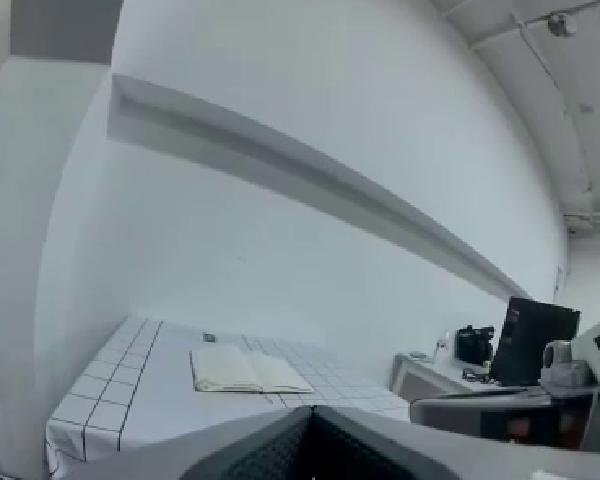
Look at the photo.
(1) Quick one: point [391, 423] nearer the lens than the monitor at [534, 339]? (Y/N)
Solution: Y
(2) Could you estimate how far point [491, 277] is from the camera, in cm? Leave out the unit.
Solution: 175
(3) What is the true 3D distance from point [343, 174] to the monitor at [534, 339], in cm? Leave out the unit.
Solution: 128
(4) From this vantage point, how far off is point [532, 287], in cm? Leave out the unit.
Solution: 202
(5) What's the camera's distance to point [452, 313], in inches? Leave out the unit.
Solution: 58
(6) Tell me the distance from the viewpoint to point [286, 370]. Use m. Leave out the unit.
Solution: 0.62
